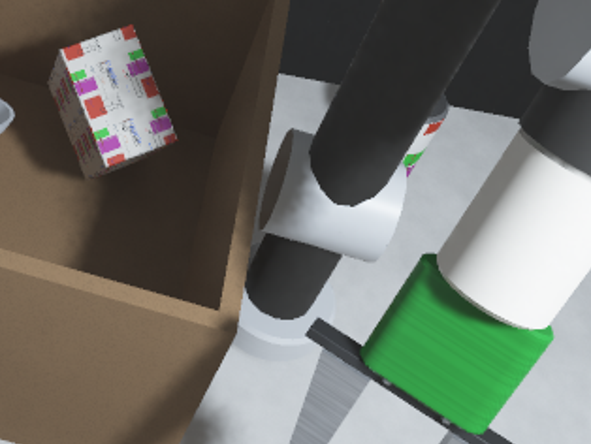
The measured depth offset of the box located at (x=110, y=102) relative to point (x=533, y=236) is thirty-two centimetres.
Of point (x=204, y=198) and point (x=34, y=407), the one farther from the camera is point (x=204, y=198).
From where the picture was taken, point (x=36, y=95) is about ninety-three centimetres away.
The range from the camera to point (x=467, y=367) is forty-seven centimetres.
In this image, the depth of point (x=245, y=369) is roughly eighty-two centimetres.
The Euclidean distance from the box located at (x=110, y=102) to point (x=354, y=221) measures twenty-two centimetres.
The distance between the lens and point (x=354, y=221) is seventy-one centimetres.
